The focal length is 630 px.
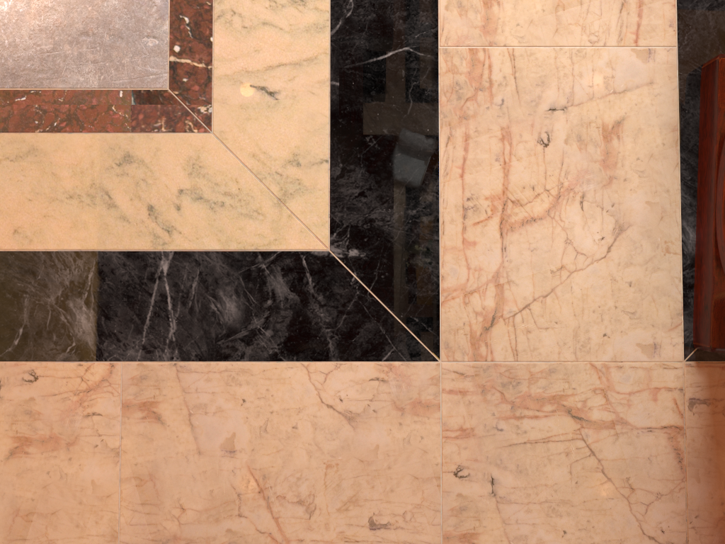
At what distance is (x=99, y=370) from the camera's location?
1.29 metres

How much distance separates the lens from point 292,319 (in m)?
1.29

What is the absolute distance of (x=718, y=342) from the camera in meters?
1.23

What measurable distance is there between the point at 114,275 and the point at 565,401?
964mm

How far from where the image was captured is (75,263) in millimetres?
1299

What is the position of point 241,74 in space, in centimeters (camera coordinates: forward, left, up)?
(132, 25, 36)

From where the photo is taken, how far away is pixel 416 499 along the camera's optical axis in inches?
50.4

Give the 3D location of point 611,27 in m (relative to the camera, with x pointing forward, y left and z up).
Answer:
(1.32, -0.52, 0.46)

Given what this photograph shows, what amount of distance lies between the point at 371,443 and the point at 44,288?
75 centimetres

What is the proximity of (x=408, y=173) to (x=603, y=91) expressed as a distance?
1.46 feet

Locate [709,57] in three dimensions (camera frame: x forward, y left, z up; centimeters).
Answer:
(132, -73, 40)

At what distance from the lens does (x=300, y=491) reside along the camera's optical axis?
1.28 m

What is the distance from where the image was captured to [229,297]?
1.30 metres

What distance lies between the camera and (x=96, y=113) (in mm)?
1311

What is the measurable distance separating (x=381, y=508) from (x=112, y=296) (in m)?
0.70

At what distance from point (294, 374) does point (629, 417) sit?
2.28 ft

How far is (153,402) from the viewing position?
1.29 m

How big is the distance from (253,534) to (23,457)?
19.5 inches
